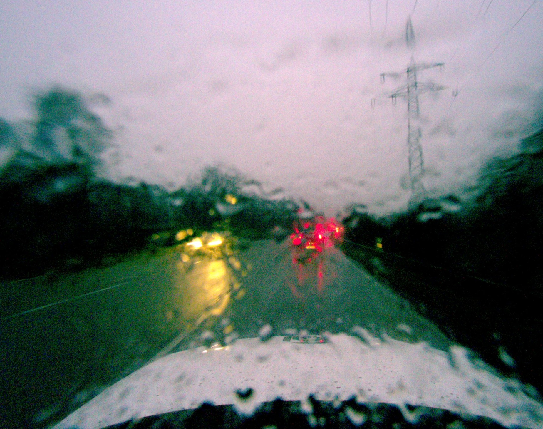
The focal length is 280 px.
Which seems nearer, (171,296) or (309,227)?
(171,296)

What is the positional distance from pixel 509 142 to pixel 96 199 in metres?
21.7

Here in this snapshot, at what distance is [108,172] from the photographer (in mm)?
18448

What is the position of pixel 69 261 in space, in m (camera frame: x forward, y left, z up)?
(13.61, 8.78, -2.13)

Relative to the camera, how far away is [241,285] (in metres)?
7.94

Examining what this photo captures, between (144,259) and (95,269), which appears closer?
(95,269)

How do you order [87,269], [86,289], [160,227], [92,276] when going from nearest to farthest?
[86,289] → [92,276] → [87,269] → [160,227]

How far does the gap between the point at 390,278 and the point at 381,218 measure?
19.4m

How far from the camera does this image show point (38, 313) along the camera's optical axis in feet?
19.5

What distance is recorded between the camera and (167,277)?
9.70 meters

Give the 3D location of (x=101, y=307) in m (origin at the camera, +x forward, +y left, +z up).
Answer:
(6.09, 3.37, -1.87)

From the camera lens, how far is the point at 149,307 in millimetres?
5990

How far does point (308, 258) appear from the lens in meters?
15.3

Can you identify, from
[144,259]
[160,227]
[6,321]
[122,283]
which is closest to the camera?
[6,321]

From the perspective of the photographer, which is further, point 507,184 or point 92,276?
point 92,276

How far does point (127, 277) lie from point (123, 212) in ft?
85.1

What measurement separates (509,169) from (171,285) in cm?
1086

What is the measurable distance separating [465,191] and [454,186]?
78 centimetres

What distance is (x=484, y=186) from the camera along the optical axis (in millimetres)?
9327

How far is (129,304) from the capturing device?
20.5 ft

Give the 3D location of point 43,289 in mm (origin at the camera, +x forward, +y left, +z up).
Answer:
(8363, 6062, -2032)

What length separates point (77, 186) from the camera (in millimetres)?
18074

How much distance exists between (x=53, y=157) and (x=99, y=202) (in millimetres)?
3522
